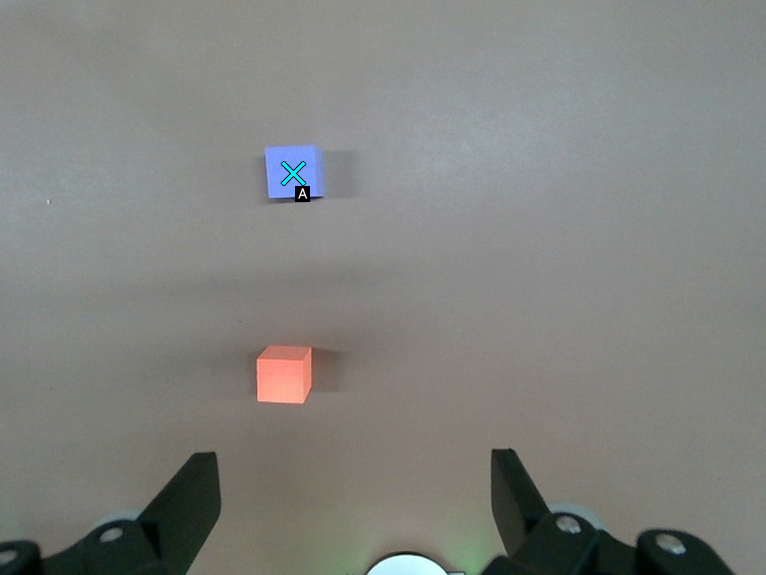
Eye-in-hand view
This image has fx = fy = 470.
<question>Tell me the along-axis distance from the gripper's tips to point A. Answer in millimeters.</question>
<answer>409 mm</answer>
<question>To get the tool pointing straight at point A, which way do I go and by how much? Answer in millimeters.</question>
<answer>left by 95 mm, up by 152 mm</answer>
